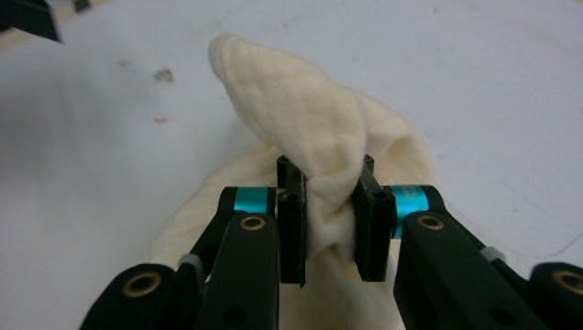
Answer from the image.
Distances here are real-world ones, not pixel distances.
Report the point-to-point distance between the spot at pixel (134, 206) and the spot at pixel (436, 47). Round it. 27cm.
How far back from the lens is the cloth at (303, 131)? Round it. Write skip for anything that's not in the picture. 10cm.
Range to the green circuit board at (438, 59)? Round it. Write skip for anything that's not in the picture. skip
